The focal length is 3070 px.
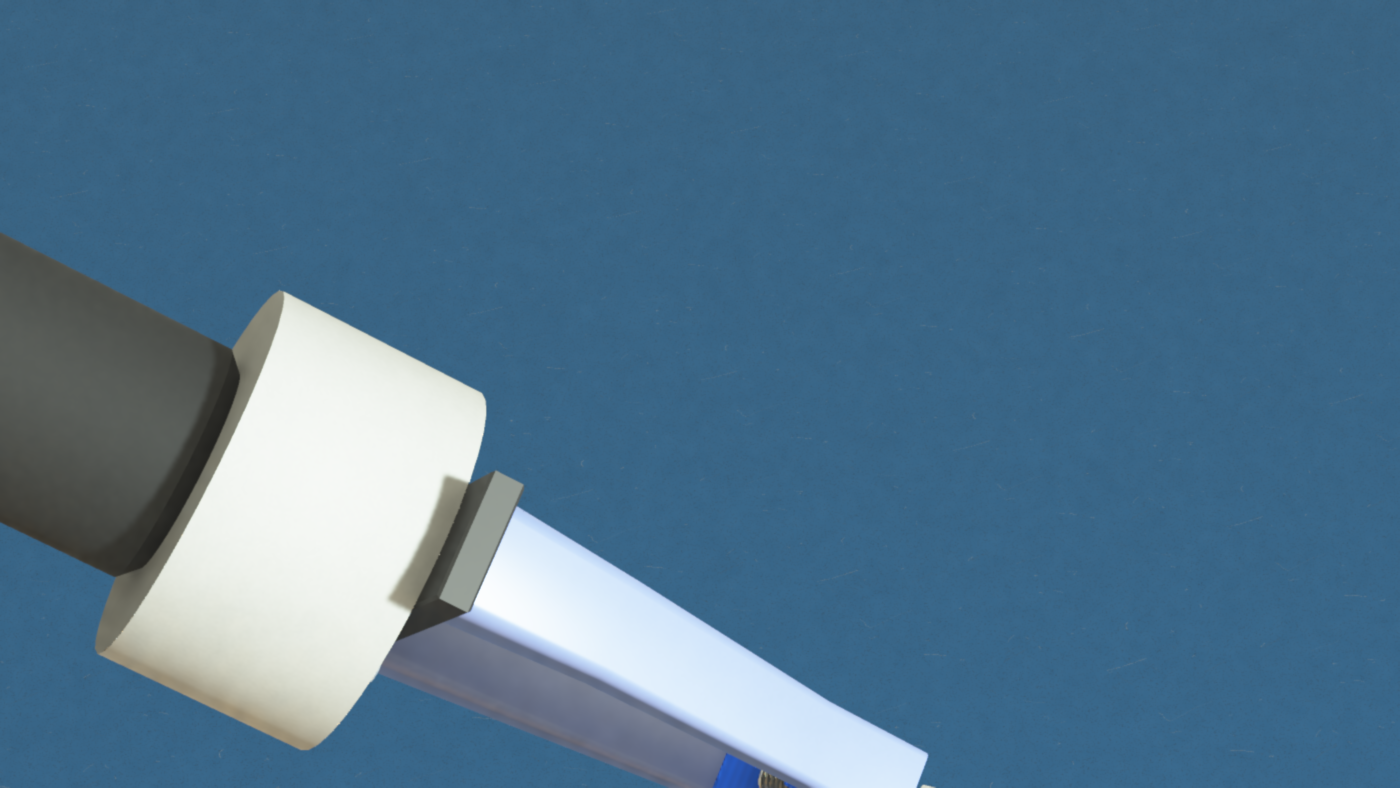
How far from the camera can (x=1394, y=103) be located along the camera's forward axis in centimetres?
344.6

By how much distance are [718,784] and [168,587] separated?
11.8 centimetres

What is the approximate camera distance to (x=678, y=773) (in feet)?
1.81

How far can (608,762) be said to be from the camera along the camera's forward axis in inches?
21.84

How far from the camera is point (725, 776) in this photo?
55.3 centimetres

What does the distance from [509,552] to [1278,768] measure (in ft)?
6.21

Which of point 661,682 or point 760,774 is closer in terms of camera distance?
point 661,682

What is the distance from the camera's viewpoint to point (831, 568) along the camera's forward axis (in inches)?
100.42

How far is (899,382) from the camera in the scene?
2842 millimetres

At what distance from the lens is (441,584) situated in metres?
0.48

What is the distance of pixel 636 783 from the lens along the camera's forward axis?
7.474 feet

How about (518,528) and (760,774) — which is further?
(760,774)

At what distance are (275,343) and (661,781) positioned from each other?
0.385ft

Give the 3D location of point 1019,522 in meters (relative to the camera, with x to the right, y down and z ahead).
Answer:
(0.272, 0.110, 2.621)

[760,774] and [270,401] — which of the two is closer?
[270,401]

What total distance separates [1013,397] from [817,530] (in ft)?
1.01

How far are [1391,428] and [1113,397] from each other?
0.823 feet

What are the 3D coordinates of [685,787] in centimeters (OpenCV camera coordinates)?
(-0.3, 7.1, 55.2)

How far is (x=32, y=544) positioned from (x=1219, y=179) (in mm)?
1352

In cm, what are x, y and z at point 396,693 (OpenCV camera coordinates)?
(-23.5, 23.2, 237.9)

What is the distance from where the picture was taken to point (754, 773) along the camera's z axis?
0.56m
